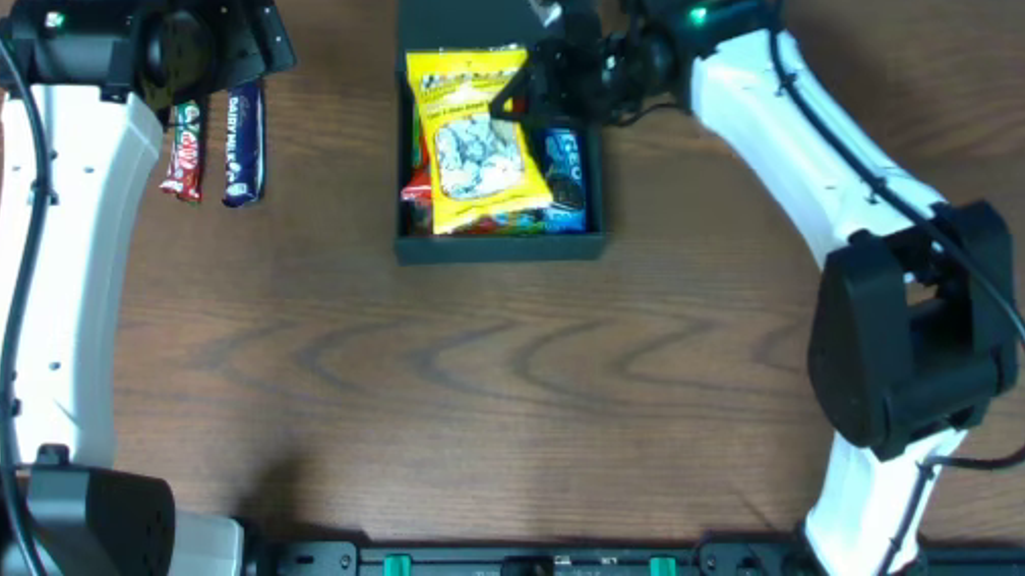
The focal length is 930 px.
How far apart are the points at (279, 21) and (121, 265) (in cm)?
26.0
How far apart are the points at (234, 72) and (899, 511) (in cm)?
52.8
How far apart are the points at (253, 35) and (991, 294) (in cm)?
48.6
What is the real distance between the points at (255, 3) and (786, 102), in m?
0.375
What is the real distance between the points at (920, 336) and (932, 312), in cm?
2.2
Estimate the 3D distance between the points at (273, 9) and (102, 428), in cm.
34.0
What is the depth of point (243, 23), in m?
0.644
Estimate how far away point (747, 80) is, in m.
0.571
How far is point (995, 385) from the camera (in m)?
0.500
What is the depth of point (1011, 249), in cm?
47.0
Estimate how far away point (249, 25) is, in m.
0.645
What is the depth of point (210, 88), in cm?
64.9
